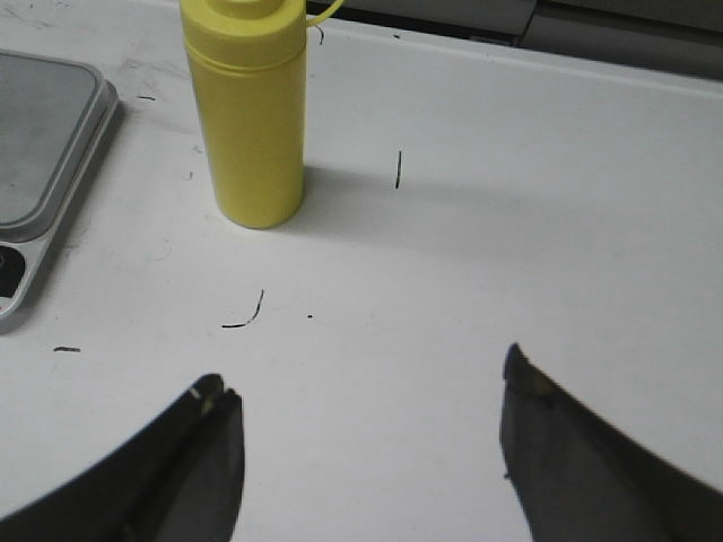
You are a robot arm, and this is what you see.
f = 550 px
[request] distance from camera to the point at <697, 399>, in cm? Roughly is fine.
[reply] Estimated at 37 centimetres.
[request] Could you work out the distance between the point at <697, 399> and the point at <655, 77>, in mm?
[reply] That's roughly 308 millimetres.
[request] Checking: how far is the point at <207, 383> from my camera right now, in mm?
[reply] Its depth is about 107 millimetres.
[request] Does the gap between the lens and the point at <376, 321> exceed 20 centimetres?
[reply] yes
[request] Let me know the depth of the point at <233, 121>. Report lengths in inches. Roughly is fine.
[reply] Depth: 12 inches.
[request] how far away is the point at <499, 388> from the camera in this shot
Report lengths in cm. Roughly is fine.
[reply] Looks like 36 centimetres.
